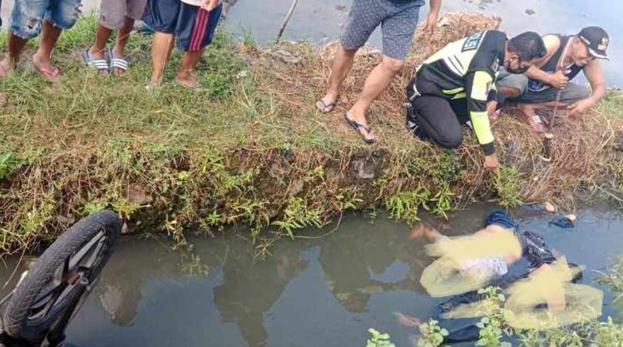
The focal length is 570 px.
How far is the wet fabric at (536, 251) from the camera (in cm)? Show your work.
Edges: (525, 230), (541, 266)
Real size ≈ 29.5 cm
Apparent size = √((541 - 525)² + (266 - 230)²) = 39 px
Distance from the camera = focal length × real size / apparent size = 570 × 29.5 / 39 = 431.2 cm
